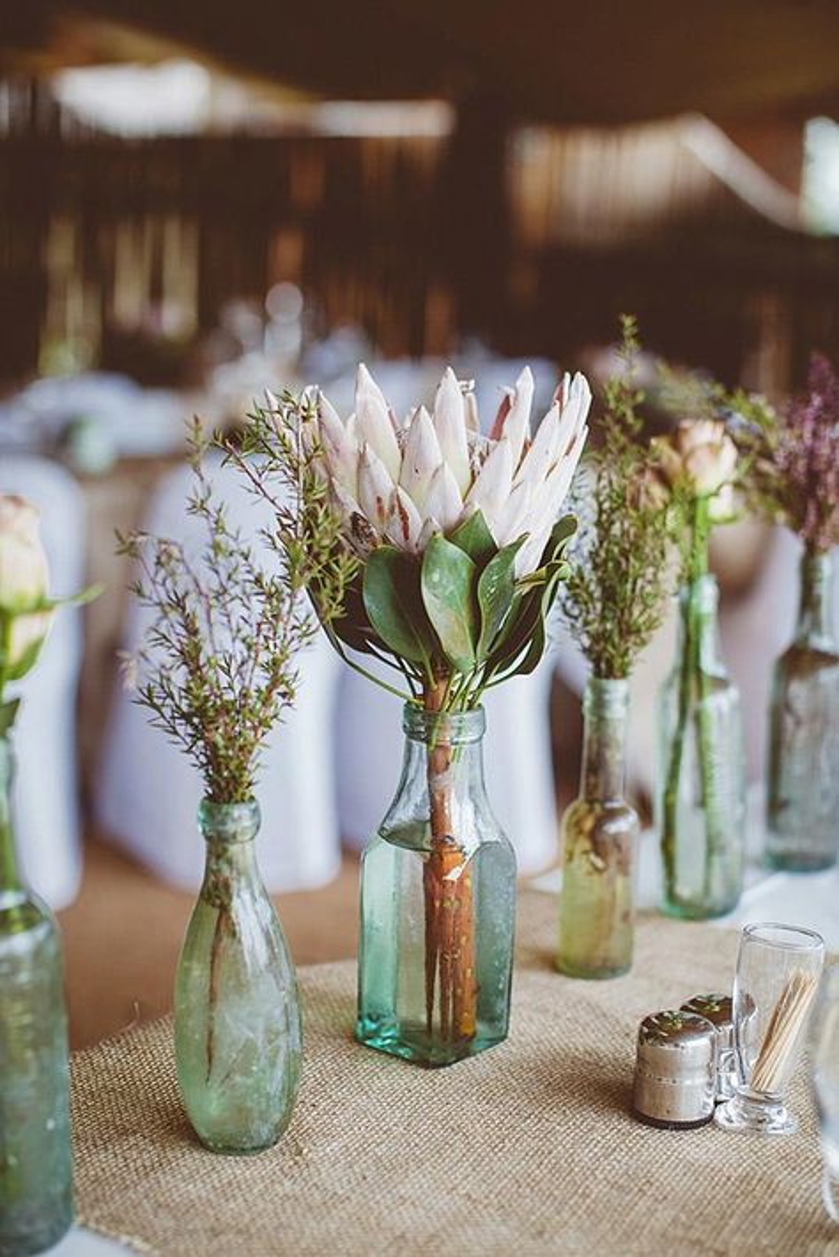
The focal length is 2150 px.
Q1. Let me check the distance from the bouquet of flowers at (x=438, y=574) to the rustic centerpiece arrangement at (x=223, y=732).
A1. approximately 14.8 cm

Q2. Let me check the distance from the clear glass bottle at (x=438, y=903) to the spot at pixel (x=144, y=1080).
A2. approximately 18.8 cm

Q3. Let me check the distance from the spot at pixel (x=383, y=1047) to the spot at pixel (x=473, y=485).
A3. approximately 32.6 cm

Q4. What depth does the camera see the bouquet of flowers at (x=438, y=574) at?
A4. approximately 111.9 cm

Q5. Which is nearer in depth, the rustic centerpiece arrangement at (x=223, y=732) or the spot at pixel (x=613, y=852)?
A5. the rustic centerpiece arrangement at (x=223, y=732)

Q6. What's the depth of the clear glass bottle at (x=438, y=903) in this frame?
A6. approximately 117.3 cm

